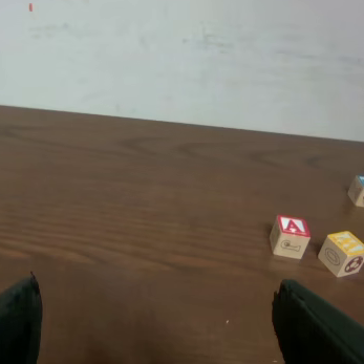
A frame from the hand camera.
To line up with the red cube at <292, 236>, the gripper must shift right.
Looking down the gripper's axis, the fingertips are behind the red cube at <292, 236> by 205 mm.
